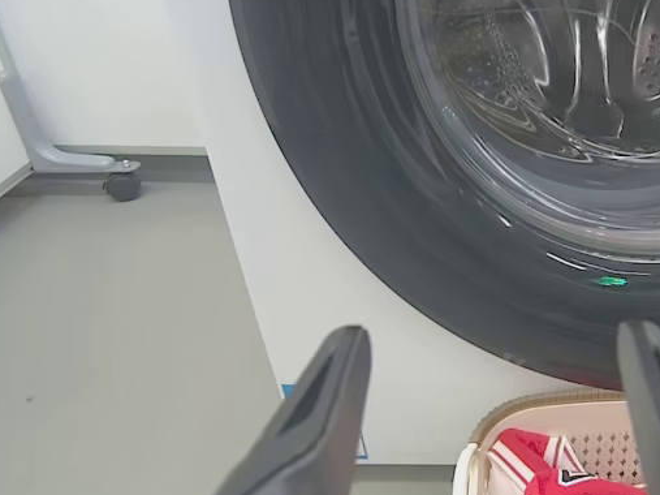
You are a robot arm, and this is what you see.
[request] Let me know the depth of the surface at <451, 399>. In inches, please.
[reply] 22.1 inches
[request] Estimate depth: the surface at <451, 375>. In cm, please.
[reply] 54.7 centimetres
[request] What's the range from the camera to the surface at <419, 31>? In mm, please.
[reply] 411 millimetres
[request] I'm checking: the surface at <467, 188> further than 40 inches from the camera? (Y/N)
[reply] N
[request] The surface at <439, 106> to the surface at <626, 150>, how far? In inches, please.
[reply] 5.5 inches
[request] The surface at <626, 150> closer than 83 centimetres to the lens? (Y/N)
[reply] Y
